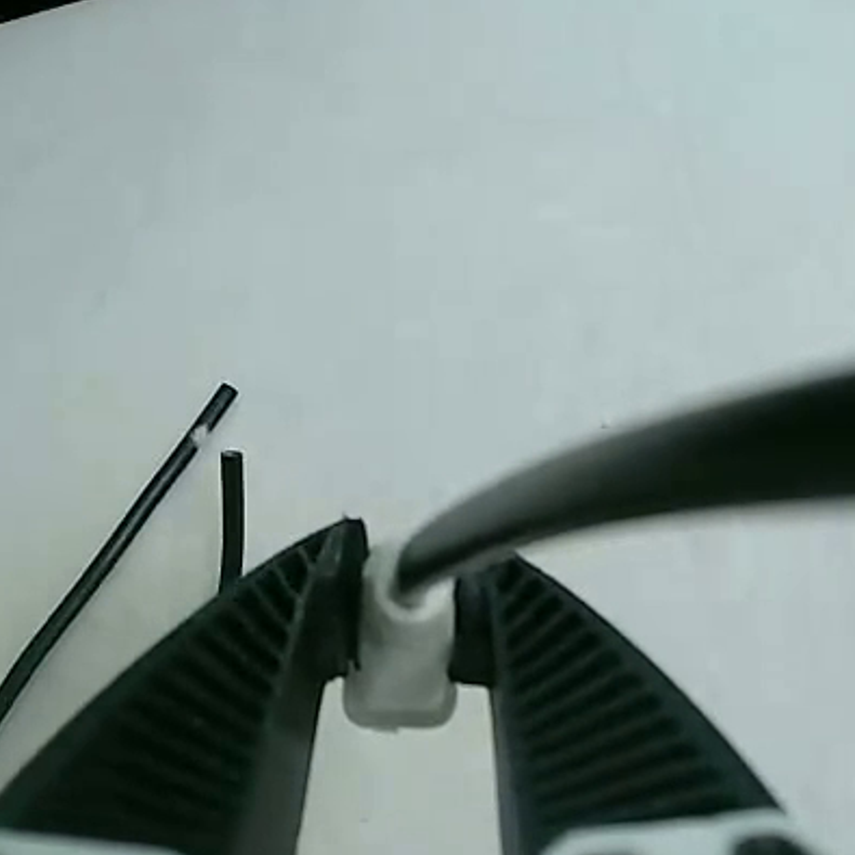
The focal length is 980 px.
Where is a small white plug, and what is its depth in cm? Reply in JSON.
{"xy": [399, 667], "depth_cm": 12.1}
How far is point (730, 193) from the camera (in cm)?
27.3
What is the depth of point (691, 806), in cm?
8.4
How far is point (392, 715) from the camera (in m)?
0.126
